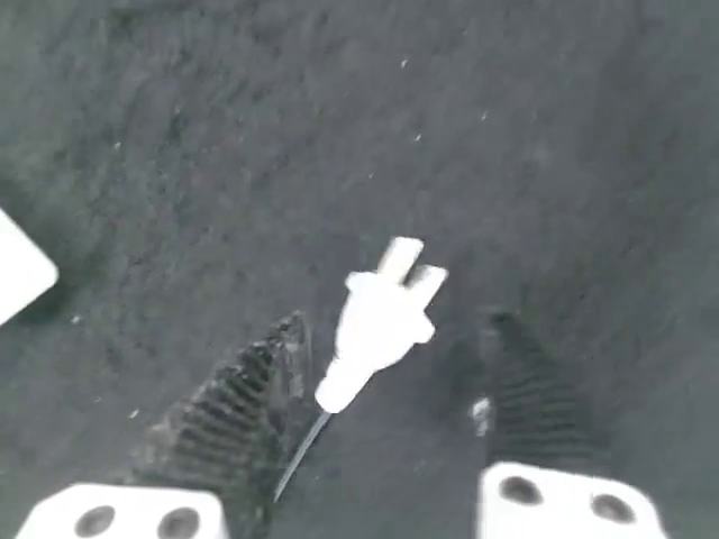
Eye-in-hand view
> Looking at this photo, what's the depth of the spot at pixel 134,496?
Approx. 0.074 m.
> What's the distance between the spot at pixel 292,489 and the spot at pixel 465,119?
Approx. 0.126 m.
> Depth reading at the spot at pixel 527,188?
Approx. 0.148 m.
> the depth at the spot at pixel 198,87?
Approx. 0.130 m.
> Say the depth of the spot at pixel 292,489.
Approx. 0.166 m.
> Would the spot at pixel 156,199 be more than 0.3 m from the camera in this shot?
Nope.
